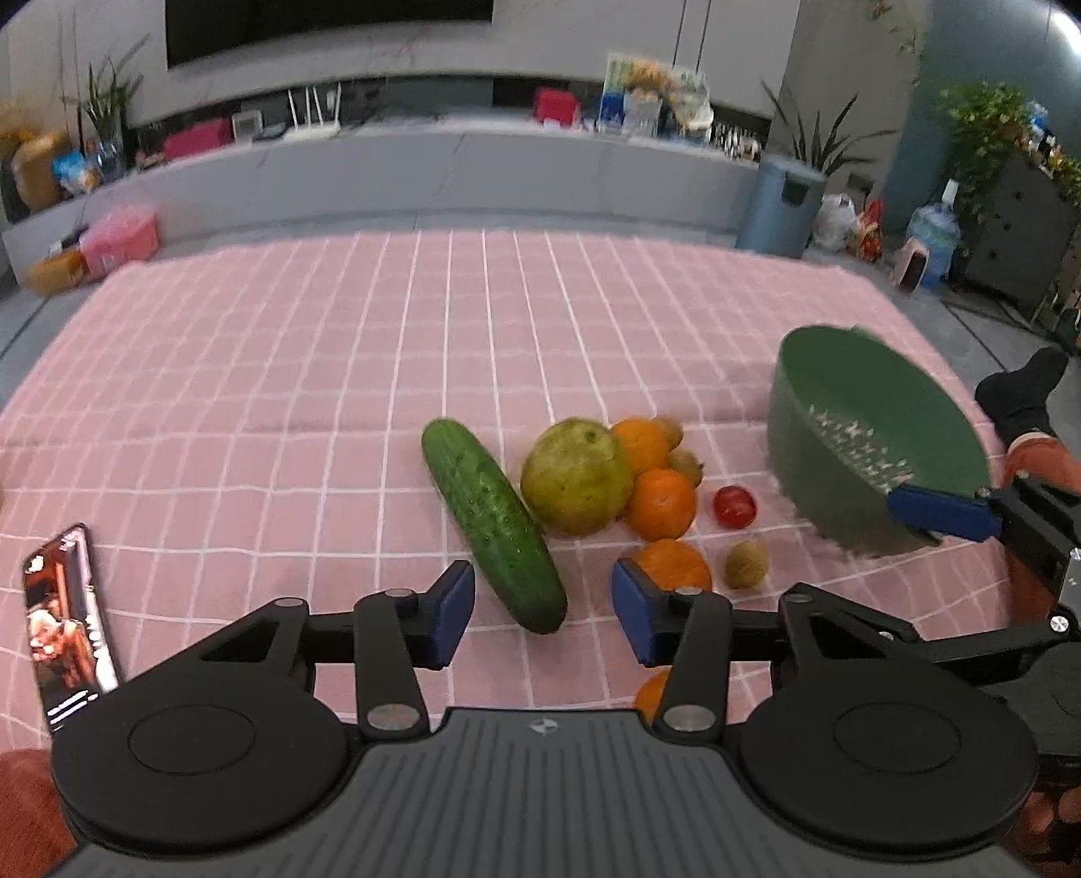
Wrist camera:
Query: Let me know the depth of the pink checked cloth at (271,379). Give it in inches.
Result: 14.3 in.
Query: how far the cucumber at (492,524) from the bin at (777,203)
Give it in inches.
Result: 63.4 in.
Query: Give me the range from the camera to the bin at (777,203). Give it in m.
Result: 1.369 m.
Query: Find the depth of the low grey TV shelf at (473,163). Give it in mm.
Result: 1473 mm.
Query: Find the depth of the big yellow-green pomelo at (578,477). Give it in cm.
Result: 25.4 cm.
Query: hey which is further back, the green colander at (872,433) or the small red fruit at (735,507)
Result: The green colander.
